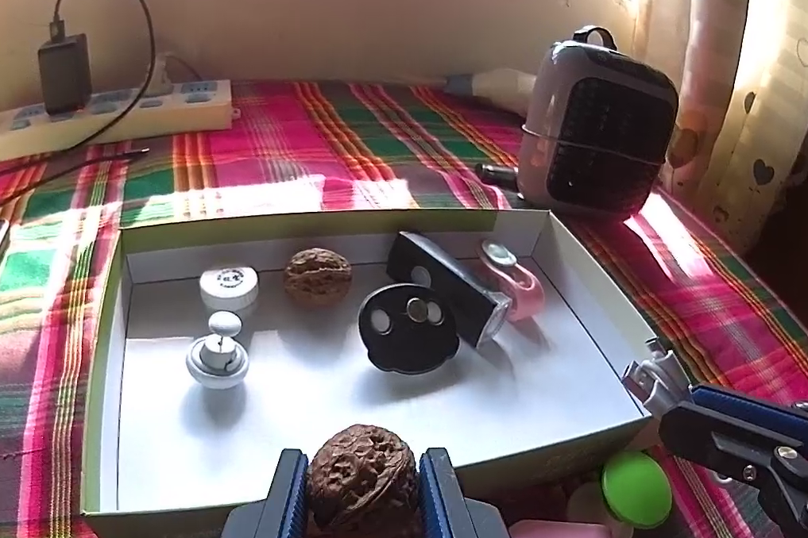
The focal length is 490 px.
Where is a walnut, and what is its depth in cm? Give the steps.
Location: (316, 277)
Edge pixels: (283, 273), (351, 282)
Span in the image = √((351 - 283)² + (282 - 273)²) = 69 px
True span ≈ 3.2 cm
Distance = focal length × true span / span in the image = 490 × 3.2 / 69 = 22.7 cm
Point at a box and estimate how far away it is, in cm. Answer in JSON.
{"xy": [537, 406], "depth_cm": 21.4}
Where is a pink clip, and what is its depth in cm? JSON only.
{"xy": [502, 267], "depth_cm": 25.1}
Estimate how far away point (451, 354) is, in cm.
21.9
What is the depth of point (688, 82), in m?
0.391
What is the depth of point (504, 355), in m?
0.234
